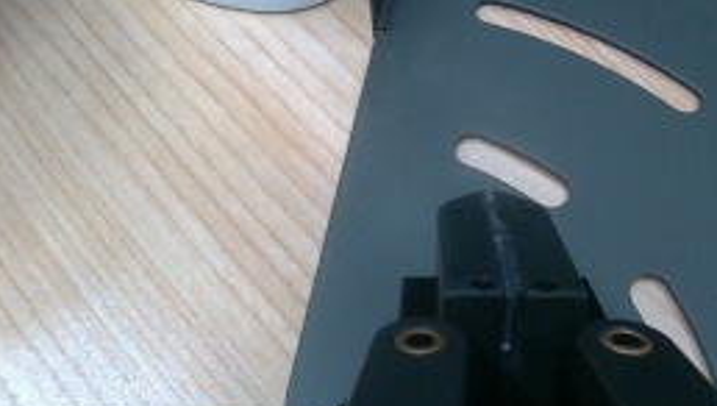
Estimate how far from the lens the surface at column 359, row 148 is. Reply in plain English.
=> Relative to the camera, the surface at column 359, row 148 sits at a depth of 128 millimetres.
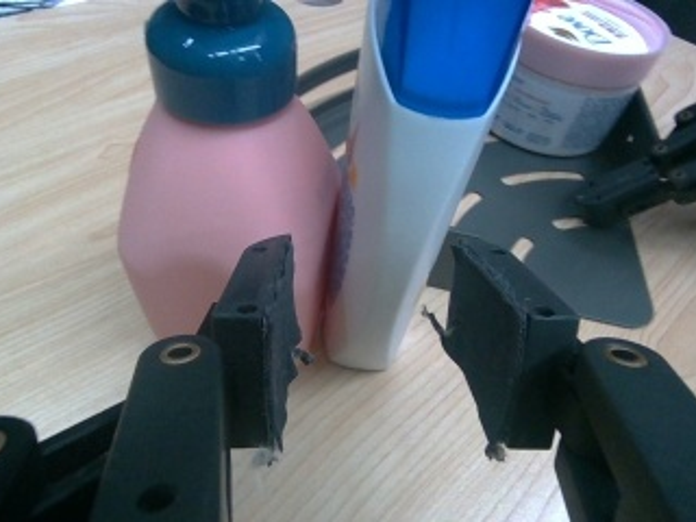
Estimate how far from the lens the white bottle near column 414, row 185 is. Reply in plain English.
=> Relative to the camera, the white bottle near column 414, row 185 sits at a depth of 114 millimetres.
